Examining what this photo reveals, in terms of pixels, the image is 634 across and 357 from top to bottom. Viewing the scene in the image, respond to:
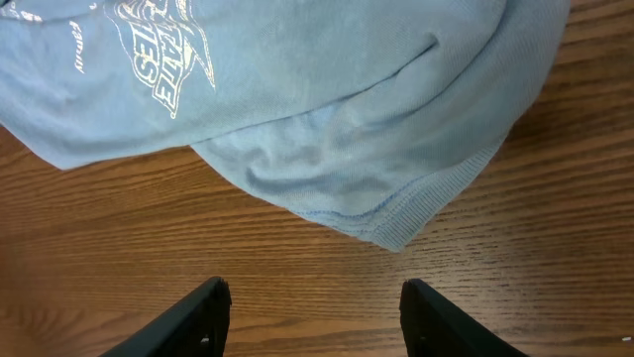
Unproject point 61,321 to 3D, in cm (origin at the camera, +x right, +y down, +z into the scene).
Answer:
(-27.6, 15.8, 34.9)

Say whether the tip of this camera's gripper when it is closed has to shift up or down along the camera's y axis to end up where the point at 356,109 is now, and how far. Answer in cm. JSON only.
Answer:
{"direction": "up", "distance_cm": 6.3}

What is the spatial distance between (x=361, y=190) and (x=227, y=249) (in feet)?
0.349

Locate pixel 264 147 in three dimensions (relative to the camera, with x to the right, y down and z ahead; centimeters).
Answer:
(-2.5, -1.5, 16.4)

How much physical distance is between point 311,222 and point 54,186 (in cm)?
24.4

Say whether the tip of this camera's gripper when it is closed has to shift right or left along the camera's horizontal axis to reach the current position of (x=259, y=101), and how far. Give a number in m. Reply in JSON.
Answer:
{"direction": "left", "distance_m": 0.027}

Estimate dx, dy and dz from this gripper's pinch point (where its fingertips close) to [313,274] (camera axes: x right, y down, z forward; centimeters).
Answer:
(0.0, 2.1, 9.1)

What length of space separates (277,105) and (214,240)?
0.107 m

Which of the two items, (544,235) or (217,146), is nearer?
(544,235)

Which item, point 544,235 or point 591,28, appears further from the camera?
point 544,235

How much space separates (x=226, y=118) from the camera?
16.7 centimetres

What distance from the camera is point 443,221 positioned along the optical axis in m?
0.146

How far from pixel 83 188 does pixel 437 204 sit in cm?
26.8

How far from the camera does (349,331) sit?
18.7cm

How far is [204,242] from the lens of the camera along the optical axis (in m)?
0.216

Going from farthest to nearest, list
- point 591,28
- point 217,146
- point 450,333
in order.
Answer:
point 217,146 → point 591,28 → point 450,333

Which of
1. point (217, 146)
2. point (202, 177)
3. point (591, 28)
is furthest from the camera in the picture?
point (202, 177)

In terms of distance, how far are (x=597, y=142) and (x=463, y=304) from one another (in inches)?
3.51

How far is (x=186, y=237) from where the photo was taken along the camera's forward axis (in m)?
0.223

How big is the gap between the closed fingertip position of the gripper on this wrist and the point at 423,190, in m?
0.074

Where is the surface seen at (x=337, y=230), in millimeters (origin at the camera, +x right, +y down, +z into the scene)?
(12, 28, 171)

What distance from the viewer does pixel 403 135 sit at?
0.437 feet

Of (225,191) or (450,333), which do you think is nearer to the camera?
(450,333)

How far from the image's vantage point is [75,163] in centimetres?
23.9

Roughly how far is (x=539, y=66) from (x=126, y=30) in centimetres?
19.5

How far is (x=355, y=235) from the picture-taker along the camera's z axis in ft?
0.516

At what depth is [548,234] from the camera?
0.427ft
